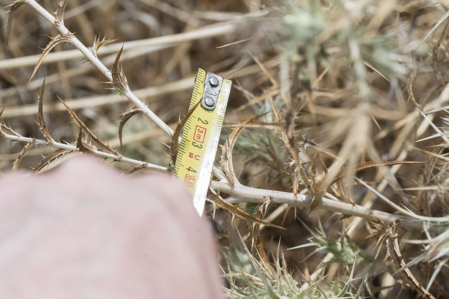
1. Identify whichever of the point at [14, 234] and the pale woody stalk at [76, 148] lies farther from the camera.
pale woody stalk at [76, 148]
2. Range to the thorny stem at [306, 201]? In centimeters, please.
16.5
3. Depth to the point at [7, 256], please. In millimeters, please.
101
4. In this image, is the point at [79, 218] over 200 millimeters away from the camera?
no
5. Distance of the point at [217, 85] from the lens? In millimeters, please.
175
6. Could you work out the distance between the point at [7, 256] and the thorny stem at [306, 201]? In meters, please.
0.110
